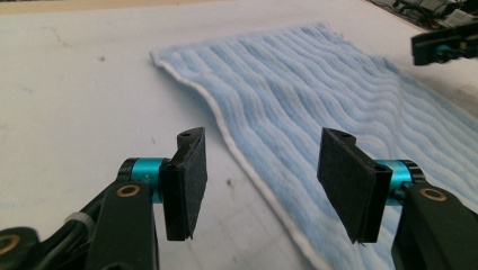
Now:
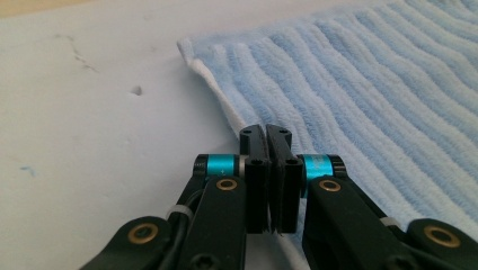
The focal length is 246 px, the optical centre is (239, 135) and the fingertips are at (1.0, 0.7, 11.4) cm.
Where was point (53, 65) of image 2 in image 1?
[41, 42]
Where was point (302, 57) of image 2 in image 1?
[231, 58]
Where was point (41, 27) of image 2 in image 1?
[31, 21]
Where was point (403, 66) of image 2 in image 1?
[290, 62]
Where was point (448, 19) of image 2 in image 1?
[316, 43]
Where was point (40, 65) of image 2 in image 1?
[31, 42]
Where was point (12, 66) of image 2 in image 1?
[10, 41]
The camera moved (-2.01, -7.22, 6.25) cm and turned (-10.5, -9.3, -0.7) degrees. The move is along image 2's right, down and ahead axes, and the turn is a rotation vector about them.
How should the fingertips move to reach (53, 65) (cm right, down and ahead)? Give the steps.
Match in image 1: (41, 42)
Lens distortion: small
With the camera's turn undone = (41, 42) rotated by (10.5, 9.3, 0.7) degrees = (88, -2)
Disparity in y = -2 - 65 = -67 px
Pixels from centre = -2 - 135 = -137 px
Depth = (focal length × move down - pixels from centre × move ahead) / disparity = (246 × (-7.22) - (-137) × 6.25) / (-67) = (-1776.12 - (-856.25)) / (-67) = -919.87 / (-67) = 13.7 cm
Right of the camera ≈ -10.5 cm
Down from the camera ≈ -4.0 cm
From the fingertips = (right, down, depth) - fingertips = (-10.5, -4.0, 13.7) - (1.0, 0.7, 11.4) = (-11.5, -4.7, 2.3) cm
Between the fingers? no
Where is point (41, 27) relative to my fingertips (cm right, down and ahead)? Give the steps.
Match in image 1: (31, 21)
Lens distortion: small
With the camera's turn undone = (31, 21) rotated by (10.5, 9.3, 0.7) degrees = (77, -24)
Disparity in y = -24 - 27 = -51 px
Pixels from centre = -24 - 135 = -159 px
Depth = (focal length × move down - pixels from centre × move ahead) / disparity = (246 × (-7.22) - (-159) × 6.25) / (-51) = (-1776.12 - (-993.75)) / (-51) = -782.37 / (-51) = 15.3 cm
Right of the camera ≈ -12.5 cm
Down from the camera ≈ -6.8 cm
From the fingertips = (right, down, depth) - fingertips = (-12.5, -6.8, 15.3) - (1.0, 0.7, 11.4) = (-13.5, -7.5, 3.9) cm
Between the fingers? no
